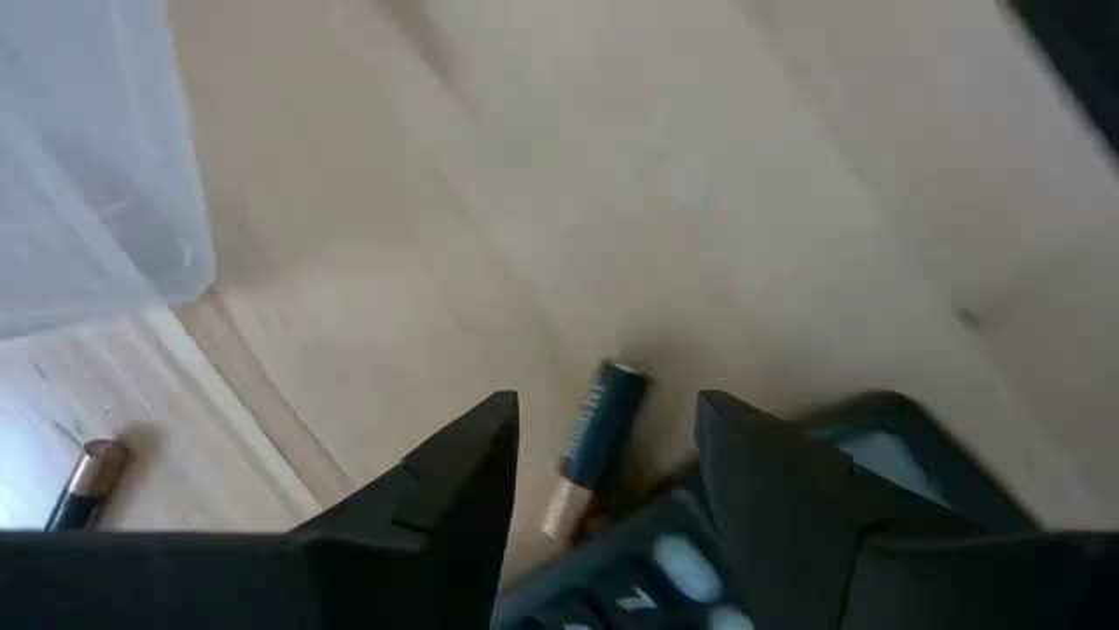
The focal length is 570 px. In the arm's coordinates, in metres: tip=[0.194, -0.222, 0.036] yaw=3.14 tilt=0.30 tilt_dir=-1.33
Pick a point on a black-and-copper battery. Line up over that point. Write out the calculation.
Black-and-copper battery: at (612, 403)
Where the gripper would land: (613, 378)
Offset right in the picture: about 0.000 m
Offset up in the picture: about -0.007 m
Picture right, in the arm's axes = (cos(yaw), sin(yaw)) = (cos(3.14), sin(3.14)) = (-1.000, 0.002)
Picture up, in the arm's axes = (-sin(yaw), cos(yaw)) = (-0.002, -1.000)
Move = offset right * picture right + offset up * picture up = 0.000 * (-1.000, 0.002) + (-0.007) * (-0.002, -1.000) = (0.000, 0.007) m
New position = tip + move = (0.194, -0.222) + (0.000, 0.007) = (0.194, -0.215) m
Distance to move = sqrt(0.000^2 + 0.007^2) = 0.007 m
Already lined up (within 0.02 m)? 0.007 < 0.02, so yes
